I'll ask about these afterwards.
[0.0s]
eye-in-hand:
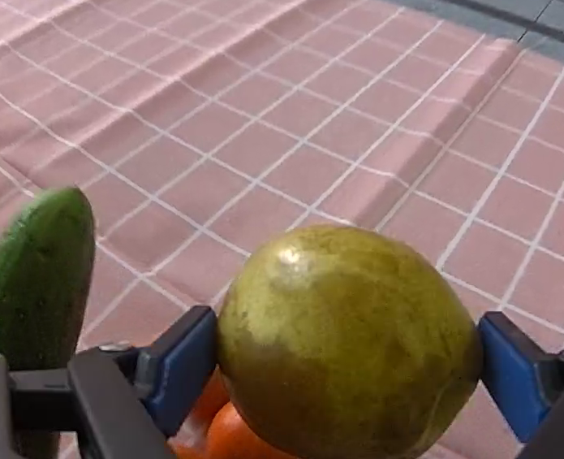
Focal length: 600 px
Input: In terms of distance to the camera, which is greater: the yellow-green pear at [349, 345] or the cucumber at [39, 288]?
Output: The cucumber.
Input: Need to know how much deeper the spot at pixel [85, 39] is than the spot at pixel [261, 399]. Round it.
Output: About 35 cm.
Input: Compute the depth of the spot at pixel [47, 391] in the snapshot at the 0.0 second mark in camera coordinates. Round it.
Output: About 9 cm.
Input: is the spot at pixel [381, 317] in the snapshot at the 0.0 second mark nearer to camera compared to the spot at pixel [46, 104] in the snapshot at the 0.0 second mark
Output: Yep.
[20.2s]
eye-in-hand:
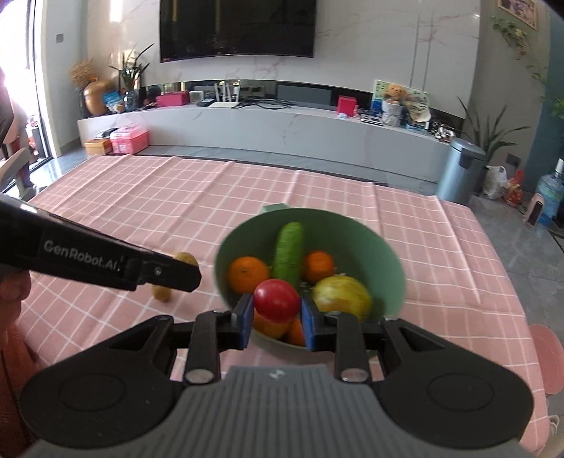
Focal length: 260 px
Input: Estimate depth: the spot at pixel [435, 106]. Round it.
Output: About 148 cm.
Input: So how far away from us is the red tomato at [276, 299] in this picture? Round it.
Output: About 13 cm.
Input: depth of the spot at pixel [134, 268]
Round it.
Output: About 9 cm.
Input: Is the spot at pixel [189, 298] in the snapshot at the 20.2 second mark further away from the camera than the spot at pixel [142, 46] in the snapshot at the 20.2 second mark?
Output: Nope.
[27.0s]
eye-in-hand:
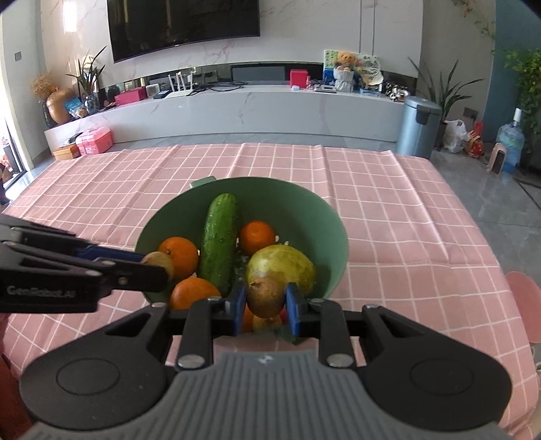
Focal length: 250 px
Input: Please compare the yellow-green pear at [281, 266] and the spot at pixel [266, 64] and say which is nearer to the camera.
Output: The yellow-green pear at [281, 266].
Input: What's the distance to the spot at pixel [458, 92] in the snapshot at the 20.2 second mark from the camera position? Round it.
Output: About 135 cm.
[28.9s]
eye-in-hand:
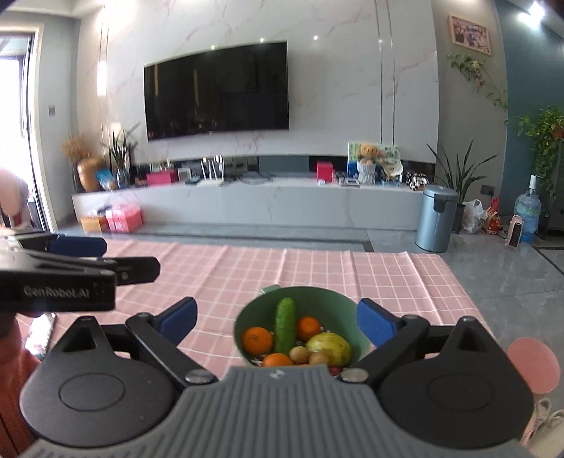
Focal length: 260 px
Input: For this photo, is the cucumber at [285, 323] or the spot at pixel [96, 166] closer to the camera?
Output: The cucumber at [285, 323].
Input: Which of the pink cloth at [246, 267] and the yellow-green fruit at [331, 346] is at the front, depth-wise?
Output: The yellow-green fruit.
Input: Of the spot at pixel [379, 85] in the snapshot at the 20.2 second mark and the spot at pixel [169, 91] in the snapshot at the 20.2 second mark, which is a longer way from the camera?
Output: The spot at pixel [169, 91] in the snapshot at the 20.2 second mark.
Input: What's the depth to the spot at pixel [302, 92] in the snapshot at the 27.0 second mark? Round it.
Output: About 144 cm.
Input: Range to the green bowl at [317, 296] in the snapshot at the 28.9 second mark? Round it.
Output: About 43 cm.
